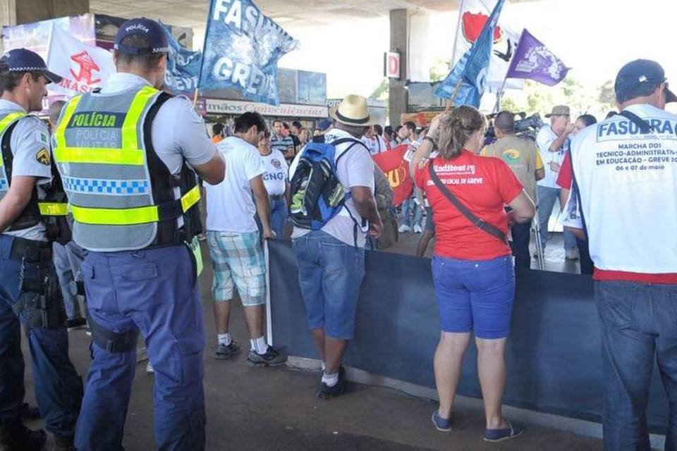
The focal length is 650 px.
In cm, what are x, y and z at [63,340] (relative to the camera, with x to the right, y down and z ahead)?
(-143, 60, 340)

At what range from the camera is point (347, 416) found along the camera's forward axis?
13.4 feet

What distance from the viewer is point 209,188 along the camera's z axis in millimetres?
5008

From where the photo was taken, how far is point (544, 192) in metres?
8.68

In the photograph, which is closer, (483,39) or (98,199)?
(98,199)

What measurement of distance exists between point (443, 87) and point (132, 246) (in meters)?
4.09

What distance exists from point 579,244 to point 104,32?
8290 mm

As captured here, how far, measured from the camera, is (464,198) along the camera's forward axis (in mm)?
3518

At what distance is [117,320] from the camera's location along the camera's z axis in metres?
2.76

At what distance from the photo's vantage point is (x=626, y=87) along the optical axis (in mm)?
2805

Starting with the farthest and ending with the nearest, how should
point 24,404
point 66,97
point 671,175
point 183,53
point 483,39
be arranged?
1. point 66,97
2. point 183,53
3. point 483,39
4. point 24,404
5. point 671,175

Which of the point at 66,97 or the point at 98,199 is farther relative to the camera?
the point at 66,97

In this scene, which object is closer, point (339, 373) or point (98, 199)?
point (98, 199)

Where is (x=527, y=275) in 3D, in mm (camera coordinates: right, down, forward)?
(1108, 291, 3816)

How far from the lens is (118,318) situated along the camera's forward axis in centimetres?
276

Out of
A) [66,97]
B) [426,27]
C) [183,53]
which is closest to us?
[183,53]

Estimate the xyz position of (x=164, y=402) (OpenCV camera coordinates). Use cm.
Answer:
(-72, 73, 268)

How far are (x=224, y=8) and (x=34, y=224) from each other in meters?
2.50

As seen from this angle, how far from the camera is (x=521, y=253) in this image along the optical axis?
7.38 metres

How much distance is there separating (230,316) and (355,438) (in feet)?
9.35

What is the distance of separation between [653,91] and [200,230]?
6.73ft

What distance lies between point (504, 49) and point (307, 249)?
468cm

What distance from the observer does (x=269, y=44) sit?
5.49m
